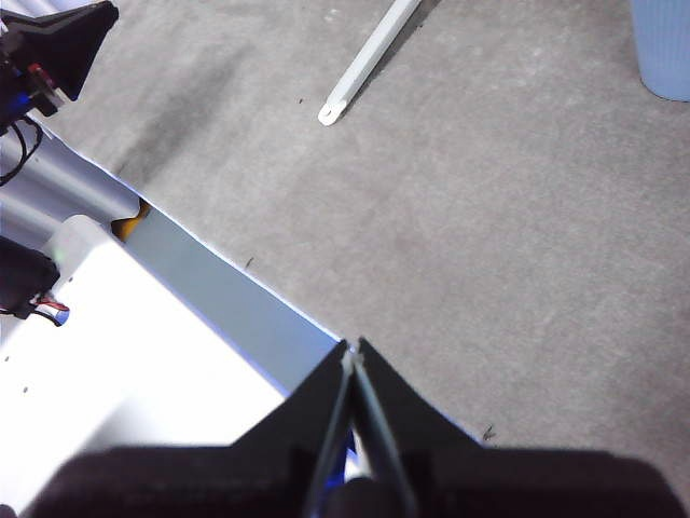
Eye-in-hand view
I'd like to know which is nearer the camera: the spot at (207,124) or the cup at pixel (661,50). The cup at pixel (661,50)
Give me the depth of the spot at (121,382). Approx. 39.1 cm
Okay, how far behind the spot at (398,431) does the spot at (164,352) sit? Approx. 30.1 cm
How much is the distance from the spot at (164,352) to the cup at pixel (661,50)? Approx. 38.9 cm
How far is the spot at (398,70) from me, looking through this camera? Approx. 40.3 cm
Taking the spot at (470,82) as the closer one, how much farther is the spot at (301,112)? Approx. 6.4 cm
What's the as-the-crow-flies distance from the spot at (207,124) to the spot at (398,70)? Approx. 19.7 cm
